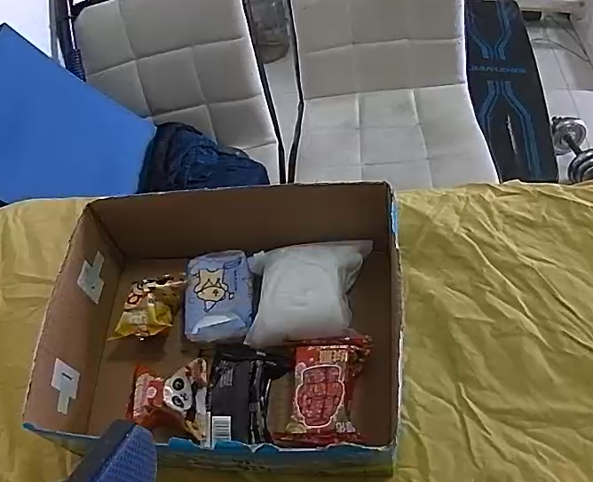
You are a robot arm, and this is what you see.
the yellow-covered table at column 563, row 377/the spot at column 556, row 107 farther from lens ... the spot at column 556, row 107
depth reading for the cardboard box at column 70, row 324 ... 51.4 cm
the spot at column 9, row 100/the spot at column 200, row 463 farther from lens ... the spot at column 9, row 100
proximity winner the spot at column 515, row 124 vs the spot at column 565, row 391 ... the spot at column 565, row 391
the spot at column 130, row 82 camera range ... 109.2 cm
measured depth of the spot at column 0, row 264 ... 66.2 cm
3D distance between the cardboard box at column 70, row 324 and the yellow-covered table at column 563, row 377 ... 48.8 cm
